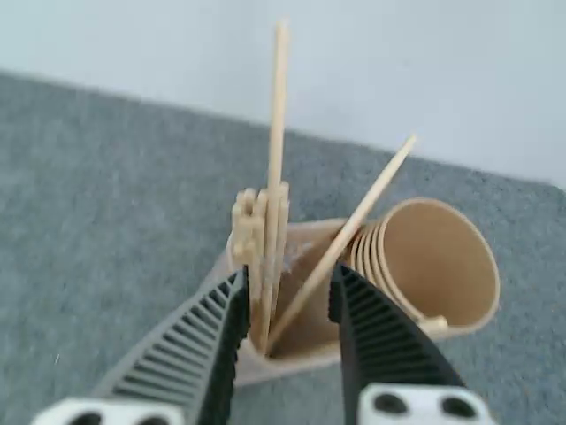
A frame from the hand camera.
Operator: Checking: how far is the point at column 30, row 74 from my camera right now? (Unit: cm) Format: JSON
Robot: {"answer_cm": 38.1}
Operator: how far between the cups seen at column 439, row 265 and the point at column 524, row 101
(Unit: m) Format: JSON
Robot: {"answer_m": 0.334}
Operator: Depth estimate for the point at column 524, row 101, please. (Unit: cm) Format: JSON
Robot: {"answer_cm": 47.7}
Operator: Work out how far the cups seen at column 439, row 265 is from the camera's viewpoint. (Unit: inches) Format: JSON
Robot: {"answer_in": 10.1}
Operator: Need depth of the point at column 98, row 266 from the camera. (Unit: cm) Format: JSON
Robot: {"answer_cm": 32.4}
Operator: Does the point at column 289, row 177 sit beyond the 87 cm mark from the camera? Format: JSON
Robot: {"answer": false}
